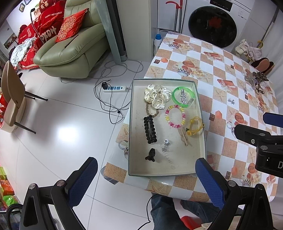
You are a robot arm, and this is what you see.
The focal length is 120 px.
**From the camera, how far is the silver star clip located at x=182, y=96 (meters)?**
0.371 m

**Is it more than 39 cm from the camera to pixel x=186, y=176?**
no

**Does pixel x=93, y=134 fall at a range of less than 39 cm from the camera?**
no

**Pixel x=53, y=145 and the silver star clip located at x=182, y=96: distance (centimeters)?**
123.8 cm

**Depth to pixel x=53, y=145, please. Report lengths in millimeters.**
933 mm

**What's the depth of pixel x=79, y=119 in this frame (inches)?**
39.7 in

